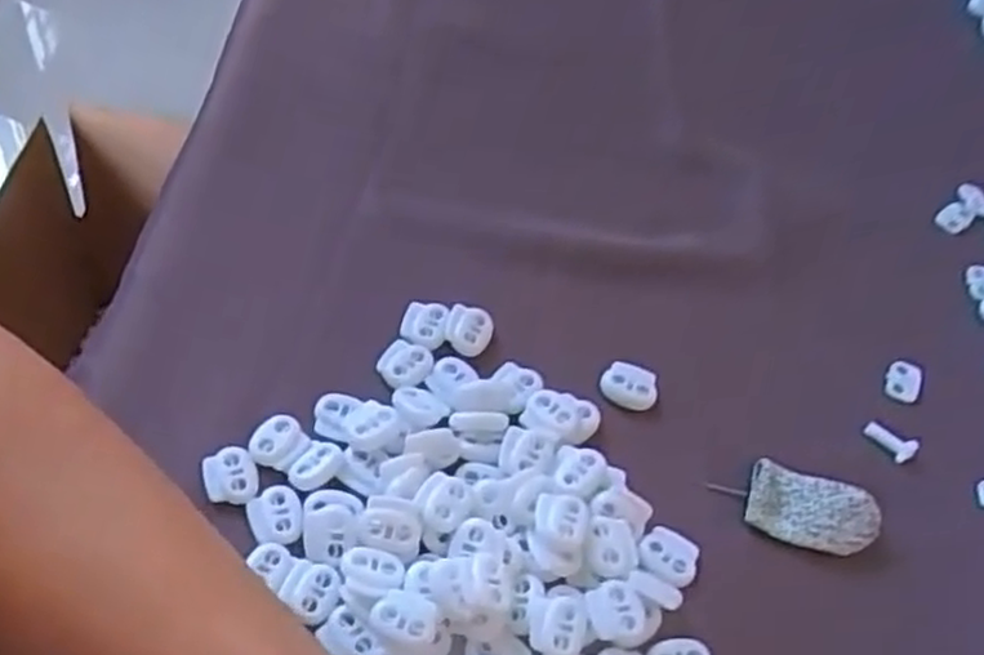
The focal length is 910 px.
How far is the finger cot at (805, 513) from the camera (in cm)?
34.3
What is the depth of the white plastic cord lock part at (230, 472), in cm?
33.6
